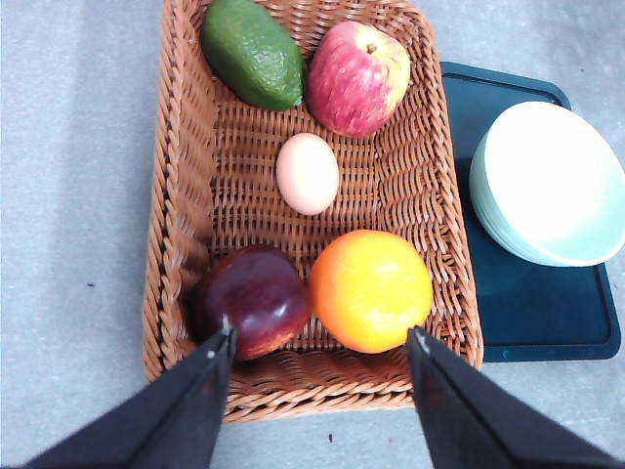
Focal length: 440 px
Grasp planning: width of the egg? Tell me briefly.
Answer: The breadth of the egg is about 1.7 inches.
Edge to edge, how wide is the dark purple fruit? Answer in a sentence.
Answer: The real-world width of the dark purple fruit is close to 2.7 inches.
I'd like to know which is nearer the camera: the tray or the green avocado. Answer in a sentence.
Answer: Depth-wise, of the tray and the green avocado, the nearer is the green avocado.
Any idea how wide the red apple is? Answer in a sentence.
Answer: The real-world width of the red apple is close to 2.7 inches.
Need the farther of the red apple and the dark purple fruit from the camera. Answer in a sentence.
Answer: In terms of distance to the camera, between the red apple and the dark purple fruit the larger belongs to the red apple.
